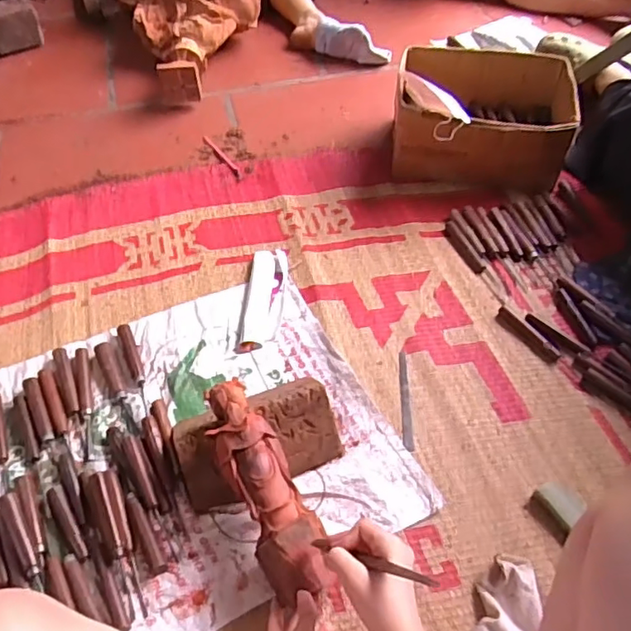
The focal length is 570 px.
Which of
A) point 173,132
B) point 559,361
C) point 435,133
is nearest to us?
point 559,361

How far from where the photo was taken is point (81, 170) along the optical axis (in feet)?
3.888

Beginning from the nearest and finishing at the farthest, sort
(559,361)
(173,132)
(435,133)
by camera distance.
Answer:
1. (559,361)
2. (435,133)
3. (173,132)

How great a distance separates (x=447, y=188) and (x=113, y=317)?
2.199ft

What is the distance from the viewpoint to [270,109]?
1.296 m

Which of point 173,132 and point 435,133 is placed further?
point 173,132

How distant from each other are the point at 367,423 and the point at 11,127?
3.487 feet

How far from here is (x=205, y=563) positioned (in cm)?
69.5

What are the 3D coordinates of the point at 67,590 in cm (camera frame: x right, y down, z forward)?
(-28.8, 31.9, 66.5)

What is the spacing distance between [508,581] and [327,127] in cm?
94.5

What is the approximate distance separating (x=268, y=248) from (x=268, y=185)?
0.626 ft

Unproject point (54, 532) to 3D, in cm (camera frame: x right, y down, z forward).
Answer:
(-32.5, 27.1, 71.2)

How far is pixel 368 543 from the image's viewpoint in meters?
0.546

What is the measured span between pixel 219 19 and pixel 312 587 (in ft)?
4.158

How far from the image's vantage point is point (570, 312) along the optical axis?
3.039ft

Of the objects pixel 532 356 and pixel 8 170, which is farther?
pixel 8 170

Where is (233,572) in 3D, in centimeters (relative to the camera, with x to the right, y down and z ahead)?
(-10.0, 31.1, 69.1)

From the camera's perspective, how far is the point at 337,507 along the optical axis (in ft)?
2.416

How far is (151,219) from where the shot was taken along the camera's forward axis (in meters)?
1.082

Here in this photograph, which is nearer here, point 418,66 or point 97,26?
point 418,66

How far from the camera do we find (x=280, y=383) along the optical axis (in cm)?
85.8

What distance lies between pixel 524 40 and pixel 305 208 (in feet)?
2.615

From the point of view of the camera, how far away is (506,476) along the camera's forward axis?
771mm
